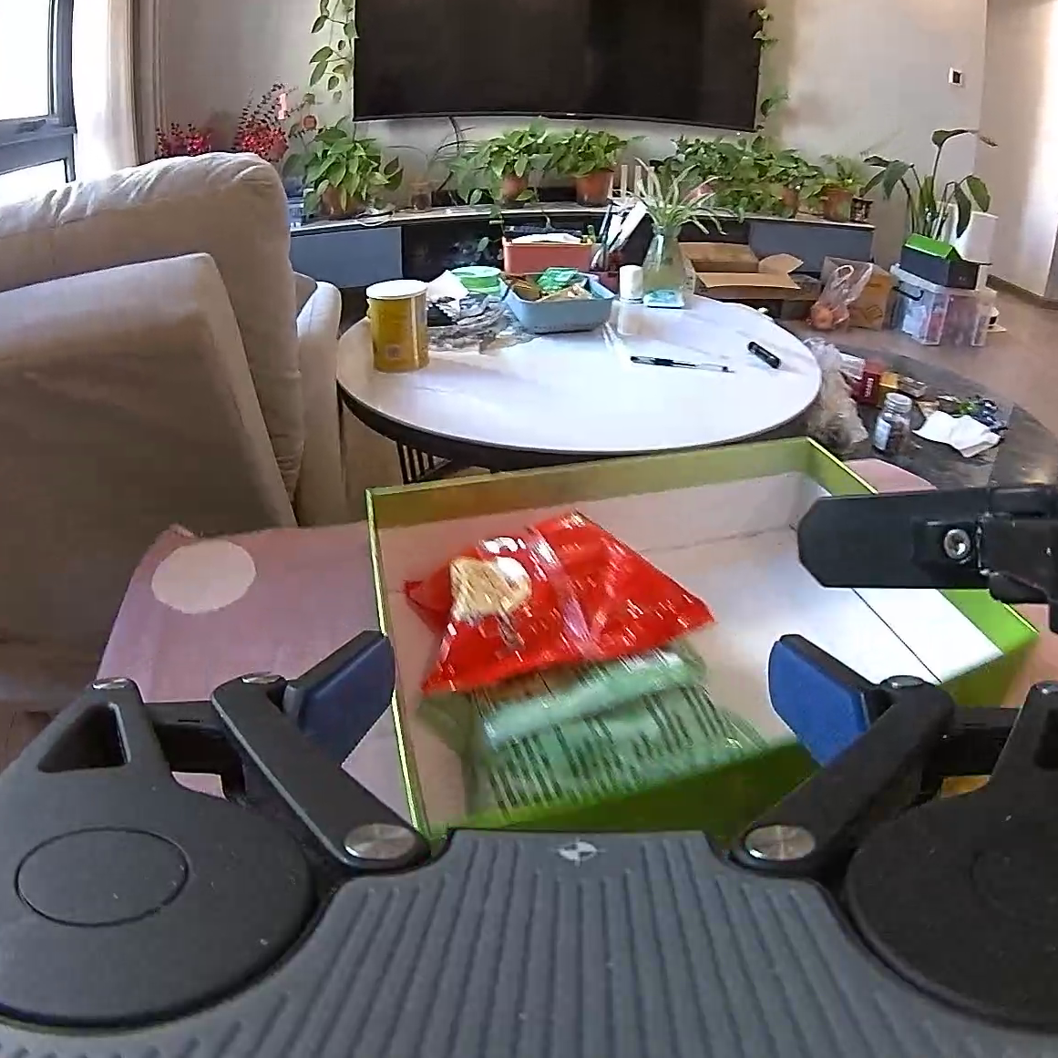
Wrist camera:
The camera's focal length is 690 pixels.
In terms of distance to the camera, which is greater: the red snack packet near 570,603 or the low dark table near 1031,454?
low dark table
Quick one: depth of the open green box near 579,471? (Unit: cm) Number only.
37.1
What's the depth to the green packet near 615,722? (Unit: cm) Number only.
25.0
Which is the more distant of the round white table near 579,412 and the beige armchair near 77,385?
round white table
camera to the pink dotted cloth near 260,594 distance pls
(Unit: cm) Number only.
36.6
